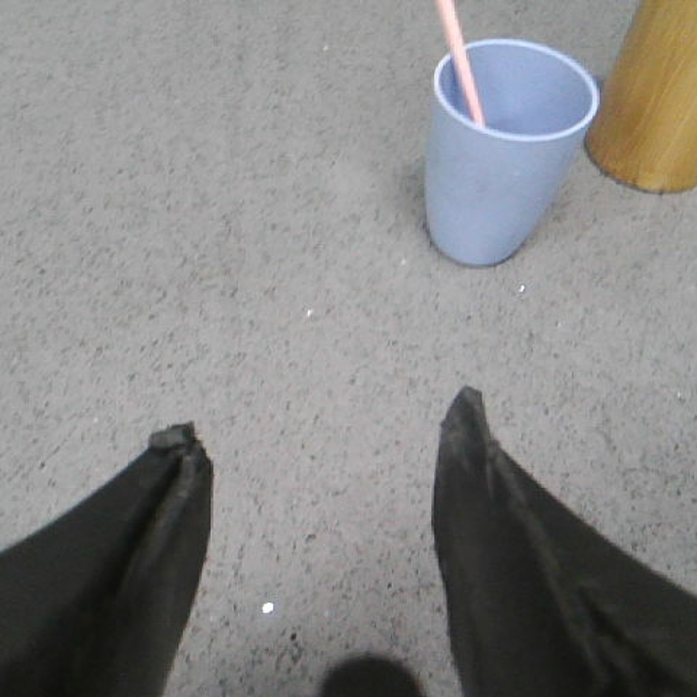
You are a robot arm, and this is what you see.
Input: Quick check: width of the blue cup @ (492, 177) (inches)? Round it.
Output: Around 3 inches.
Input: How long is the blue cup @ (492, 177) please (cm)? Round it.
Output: Around 12 centimeters.
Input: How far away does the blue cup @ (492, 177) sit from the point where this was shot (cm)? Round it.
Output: Around 34 centimeters.
